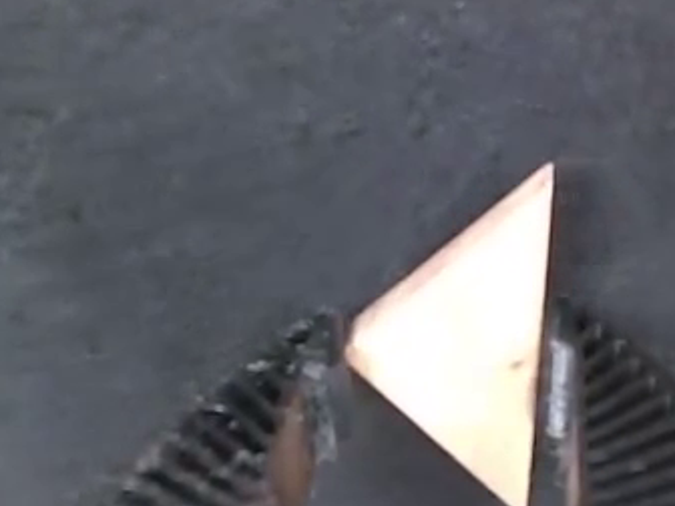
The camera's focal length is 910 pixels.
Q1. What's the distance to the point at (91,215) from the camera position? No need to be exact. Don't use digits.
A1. twelve centimetres

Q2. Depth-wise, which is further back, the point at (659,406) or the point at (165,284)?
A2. the point at (165,284)

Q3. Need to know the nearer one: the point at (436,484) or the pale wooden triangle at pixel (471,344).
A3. the pale wooden triangle at pixel (471,344)

